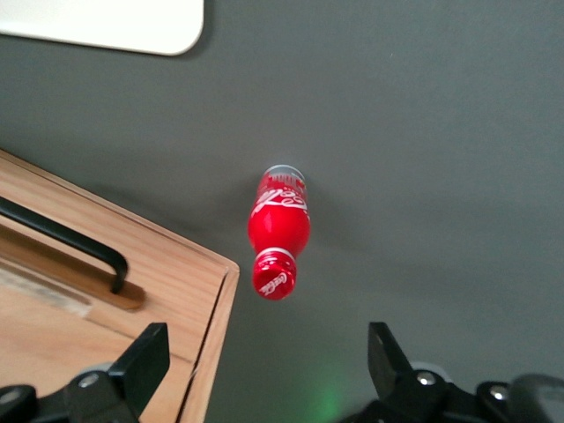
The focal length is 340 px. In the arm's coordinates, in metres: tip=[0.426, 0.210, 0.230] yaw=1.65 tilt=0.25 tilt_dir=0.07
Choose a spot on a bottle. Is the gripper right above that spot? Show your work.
Bottle: at (278, 220)
Where the gripper would land: (271, 255)
Error right in the picture ≈ 0.004 m
Error up in the picture ≈ 0.005 m
Picture right, in the arm's axes = (cos(yaw), sin(yaw)) = (cos(1.65), sin(1.65)) = (-0.079, 0.997)
Picture up, in the arm's axes = (-sin(yaw), cos(yaw)) = (-0.997, -0.079)
Move = error right × picture right + error up × picture up = 0.004 × (-0.079, 0.997) + 0.005 × (-0.997, -0.079) = (-0.005, 0.004) m
Goal = tip + move = (0.426, 0.210) + (-0.005, 0.004) = (0.421, 0.214) m
Length of the move = √((-0.005)² + 0.004²) = 0.006 m
Lined up (within 0.02 m)? 0.006 < 0.02, so yes
